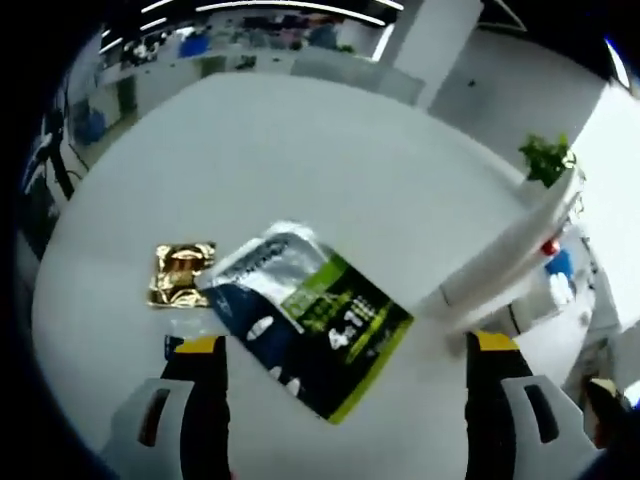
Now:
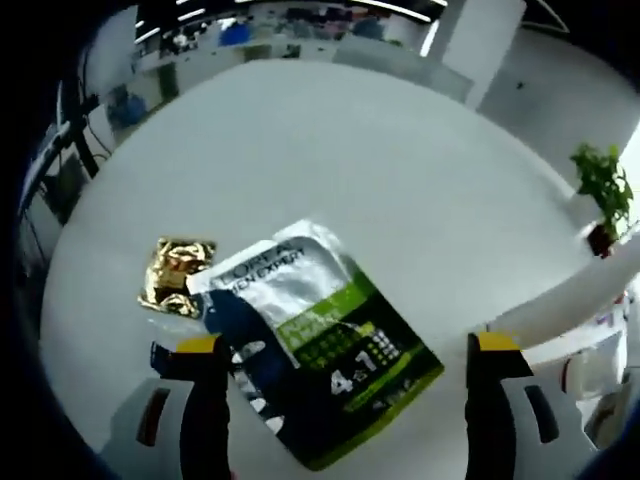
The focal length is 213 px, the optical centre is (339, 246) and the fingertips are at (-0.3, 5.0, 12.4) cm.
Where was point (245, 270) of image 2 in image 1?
[244, 263]
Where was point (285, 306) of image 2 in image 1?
[283, 286]
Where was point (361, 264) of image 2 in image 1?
[335, 248]
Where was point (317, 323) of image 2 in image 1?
[310, 295]
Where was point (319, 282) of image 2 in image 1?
[304, 265]
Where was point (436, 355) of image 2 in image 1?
[405, 309]
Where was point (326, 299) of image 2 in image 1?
[312, 277]
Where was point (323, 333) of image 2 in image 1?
[316, 302]
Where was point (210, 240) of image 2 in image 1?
[209, 240]
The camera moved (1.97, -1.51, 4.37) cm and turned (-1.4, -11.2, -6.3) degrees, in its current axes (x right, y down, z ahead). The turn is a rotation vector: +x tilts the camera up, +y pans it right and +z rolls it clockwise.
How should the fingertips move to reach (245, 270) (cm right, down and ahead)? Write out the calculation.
Match in image 1: (244, 263)
Lens distortion: small
Without the rotation = (244, 263) rotated by (1.4, 11.2, 6.3) degrees = (290, 249)
Parallax in x = 290 − 245 = 45 px
Pixels from centre = 290 − 339 = -49 px
Depth = (focal length × move right − pixels from centre × move ahead) / parallax = (213 × 1.97 − (-49) × 4.37) / 45 = (419.61 − (-214.13)) / 45 = 633.74 / 45 = 14.1 cm
Right of the camera ≈ -6.8 cm
Down from the camera ≈ 1.8 cm
Offset = (right, down, depth) − fingertips = (-6.8, 1.8, 14.1) − (-0.3, 5.0, 12.4) = (-6.5, -3.2, 1.7) cm
Between the fingers? no
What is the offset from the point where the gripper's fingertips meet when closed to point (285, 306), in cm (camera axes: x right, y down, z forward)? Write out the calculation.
Match in image 1: (283, 286)
Lens distortion: small
Without the rotation = (283, 286) rotated by (1.4, 11.2, 6.3) degrees = (322, 276)
Parallax in x = 322 − 285 = 37 px
Pixels from centre = 322 − 339 = -17 px
Depth = (focal length × move right − pixels from centre × move ahead) / parallax = (213 × 1.97 − (-17) × 4.37) / 37 = (419.61 − (-74.29)) / 37 = 493.9 / 37 = 13.3 cm
Right of the camera ≈ -3.6 cm
Down from the camera ≈ 4.0 cm
Offset = (right, down, depth) − fingertips = (-3.6, 4.0, 13.3) − (-0.3, 5.0, 12.4) = (-3.3, -1.0, 0.9) cm
Between the fingers? maybe
